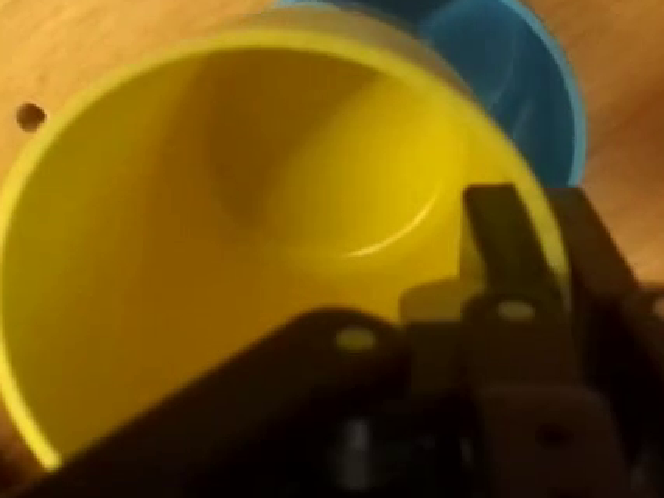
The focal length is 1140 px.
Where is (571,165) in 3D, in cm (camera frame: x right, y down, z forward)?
(5.0, -1.7, 23.7)

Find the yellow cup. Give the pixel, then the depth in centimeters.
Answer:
(248, 234), 22.2 centimeters

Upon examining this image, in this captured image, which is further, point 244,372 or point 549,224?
point 549,224

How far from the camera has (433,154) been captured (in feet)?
0.713

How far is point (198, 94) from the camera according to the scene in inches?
8.18

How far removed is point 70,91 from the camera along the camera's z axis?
1.117 feet

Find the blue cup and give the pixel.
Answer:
[520,49]

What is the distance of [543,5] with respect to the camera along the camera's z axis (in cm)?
30.7

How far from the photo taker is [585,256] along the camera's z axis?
5.75 inches

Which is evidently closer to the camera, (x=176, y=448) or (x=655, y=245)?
(x=176, y=448)

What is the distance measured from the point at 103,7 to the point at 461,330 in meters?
0.230

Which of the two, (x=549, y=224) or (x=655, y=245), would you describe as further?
(x=655, y=245)

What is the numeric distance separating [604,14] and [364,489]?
21.2cm

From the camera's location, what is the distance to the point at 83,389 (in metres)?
0.168

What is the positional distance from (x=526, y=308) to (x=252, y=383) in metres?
0.034

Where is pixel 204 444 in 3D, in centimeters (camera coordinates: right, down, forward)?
(-1.1, 1.7, 10.5)

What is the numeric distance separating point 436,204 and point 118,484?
13.0 centimetres

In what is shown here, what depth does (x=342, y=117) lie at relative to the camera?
0.710ft

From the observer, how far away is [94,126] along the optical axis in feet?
0.528
